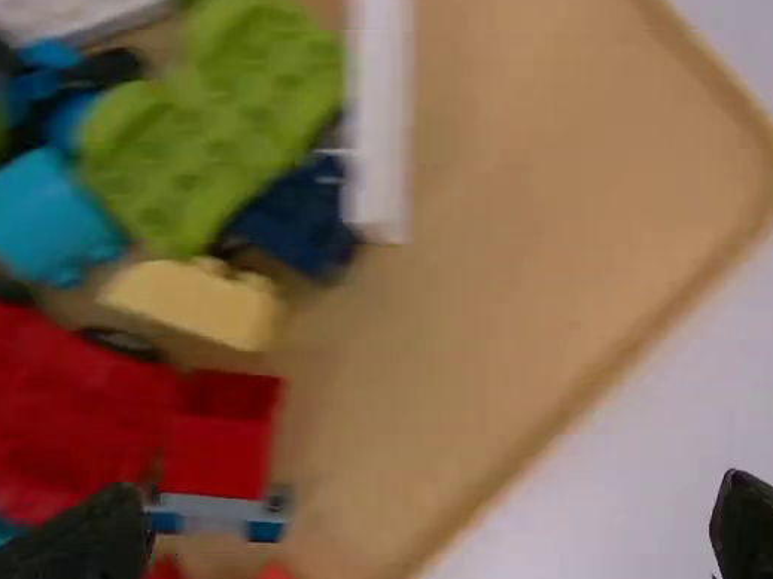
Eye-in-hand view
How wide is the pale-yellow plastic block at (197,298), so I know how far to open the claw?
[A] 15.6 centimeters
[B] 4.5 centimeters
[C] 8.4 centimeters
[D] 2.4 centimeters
[D]
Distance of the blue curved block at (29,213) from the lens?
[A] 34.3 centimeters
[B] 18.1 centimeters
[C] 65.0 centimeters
[B]
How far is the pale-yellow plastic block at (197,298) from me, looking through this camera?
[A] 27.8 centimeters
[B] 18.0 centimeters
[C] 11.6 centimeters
[B]
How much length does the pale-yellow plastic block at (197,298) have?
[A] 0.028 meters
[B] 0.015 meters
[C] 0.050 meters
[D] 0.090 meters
[C]
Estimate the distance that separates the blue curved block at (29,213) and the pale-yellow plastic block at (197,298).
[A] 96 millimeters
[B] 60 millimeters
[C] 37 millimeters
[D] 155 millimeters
[B]
